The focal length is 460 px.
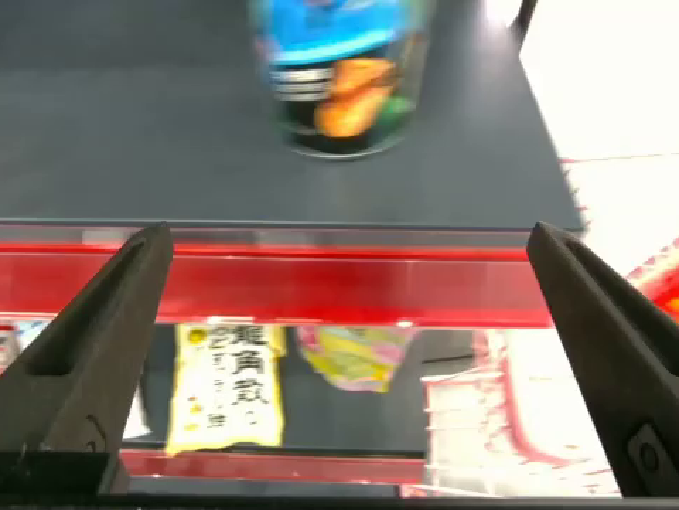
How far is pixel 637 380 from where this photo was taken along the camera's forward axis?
83 mm

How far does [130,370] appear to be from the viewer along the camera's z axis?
0.093m

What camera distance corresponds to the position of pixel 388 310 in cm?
18.9

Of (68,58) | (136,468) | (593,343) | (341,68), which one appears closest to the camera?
(593,343)

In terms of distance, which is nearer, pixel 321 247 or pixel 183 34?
pixel 321 247

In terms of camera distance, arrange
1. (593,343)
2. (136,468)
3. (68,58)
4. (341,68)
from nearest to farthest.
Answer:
1. (593,343)
2. (341,68)
3. (68,58)
4. (136,468)

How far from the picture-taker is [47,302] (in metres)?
0.183

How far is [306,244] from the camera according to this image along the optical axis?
174 mm

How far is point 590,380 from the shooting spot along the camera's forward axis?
0.322ft

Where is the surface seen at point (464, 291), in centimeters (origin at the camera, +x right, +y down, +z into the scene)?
(5.0, 1.4, 18.8)

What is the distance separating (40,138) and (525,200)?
204 mm

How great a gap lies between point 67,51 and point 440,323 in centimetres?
23.9

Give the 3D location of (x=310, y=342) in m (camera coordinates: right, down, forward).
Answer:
(-0.029, 0.086, 0.454)

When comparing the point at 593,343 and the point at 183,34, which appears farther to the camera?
the point at 183,34

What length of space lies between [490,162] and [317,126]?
71mm

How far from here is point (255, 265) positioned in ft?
0.594

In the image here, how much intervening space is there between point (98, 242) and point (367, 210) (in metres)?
0.104

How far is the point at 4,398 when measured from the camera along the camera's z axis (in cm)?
6.7

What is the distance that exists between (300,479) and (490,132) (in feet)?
1.236

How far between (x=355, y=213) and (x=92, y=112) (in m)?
0.134

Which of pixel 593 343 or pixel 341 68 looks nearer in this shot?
pixel 593 343

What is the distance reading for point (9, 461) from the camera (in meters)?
0.059

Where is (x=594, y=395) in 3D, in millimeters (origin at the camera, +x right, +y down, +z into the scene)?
(52, 29, 96)
